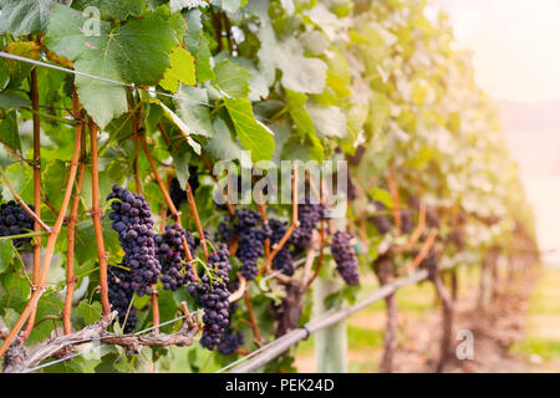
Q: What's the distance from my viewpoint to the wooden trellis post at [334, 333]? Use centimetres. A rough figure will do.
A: 189 centimetres.
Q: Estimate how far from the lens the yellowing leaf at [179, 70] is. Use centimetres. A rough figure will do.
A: 103 centimetres.
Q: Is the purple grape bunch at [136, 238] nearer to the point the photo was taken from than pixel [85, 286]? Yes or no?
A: Yes.
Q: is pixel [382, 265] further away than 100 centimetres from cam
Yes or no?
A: Yes.
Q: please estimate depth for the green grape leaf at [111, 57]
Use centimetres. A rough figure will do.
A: 98 centimetres.
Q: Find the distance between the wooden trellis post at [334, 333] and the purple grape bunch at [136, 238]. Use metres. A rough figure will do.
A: 0.99 metres.
